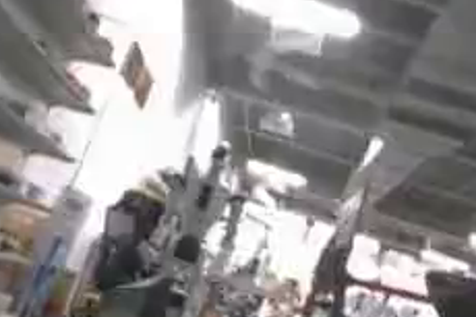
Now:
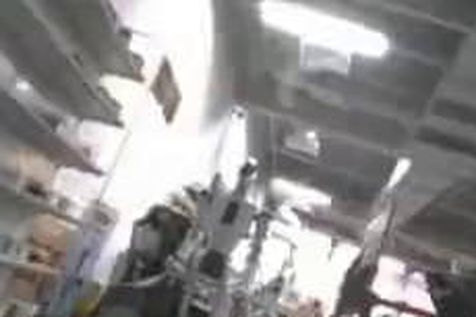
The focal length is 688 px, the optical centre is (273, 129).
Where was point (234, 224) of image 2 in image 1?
[208, 208]
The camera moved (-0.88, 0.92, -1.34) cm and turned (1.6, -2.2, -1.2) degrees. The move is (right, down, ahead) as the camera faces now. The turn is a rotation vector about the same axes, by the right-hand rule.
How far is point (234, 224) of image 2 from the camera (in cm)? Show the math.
Same point in image 1: (208, 208)
Lens distortion: small
Without the rotation = (208, 208) rotated by (-1.6, 2.2, 1.2) degrees = (233, 226)
Shift in y = 226 - 224 = 2 px, too small to triangulate
Estimated depth ≈ 472.9 cm
